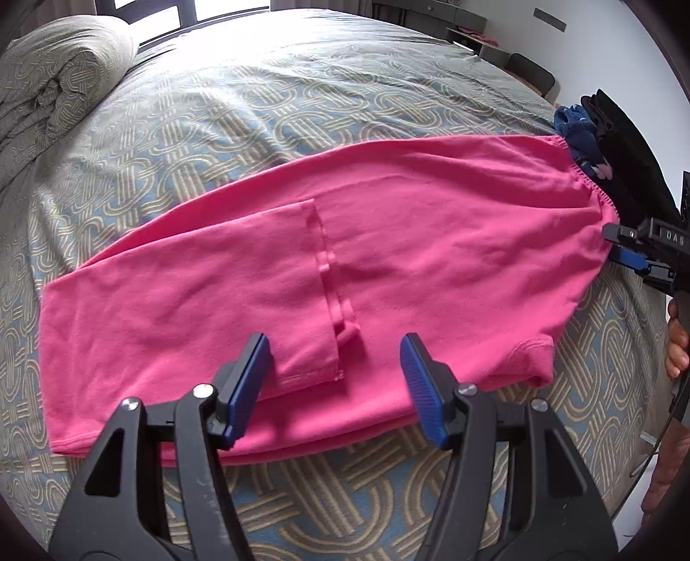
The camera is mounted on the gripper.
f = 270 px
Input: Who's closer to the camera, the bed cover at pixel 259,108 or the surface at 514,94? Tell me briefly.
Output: That's the bed cover at pixel 259,108.
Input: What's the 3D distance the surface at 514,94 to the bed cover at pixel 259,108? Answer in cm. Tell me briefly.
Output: Somewhere around 50.1 centimetres.
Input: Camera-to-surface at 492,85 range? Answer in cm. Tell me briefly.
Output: 35.6 centimetres.
